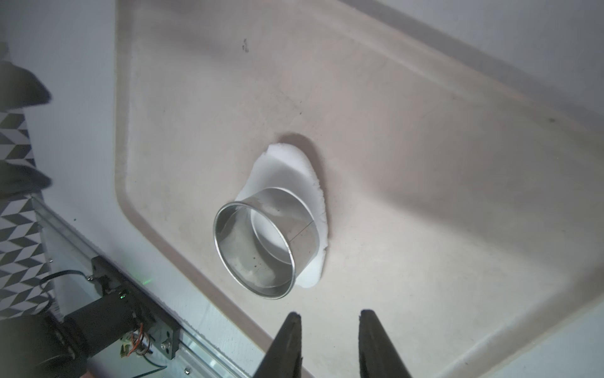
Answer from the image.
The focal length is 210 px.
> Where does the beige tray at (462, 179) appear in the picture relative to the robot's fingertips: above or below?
above
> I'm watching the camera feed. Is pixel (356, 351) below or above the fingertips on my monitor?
below
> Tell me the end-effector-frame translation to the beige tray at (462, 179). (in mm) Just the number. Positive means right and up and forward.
80, 42, 50
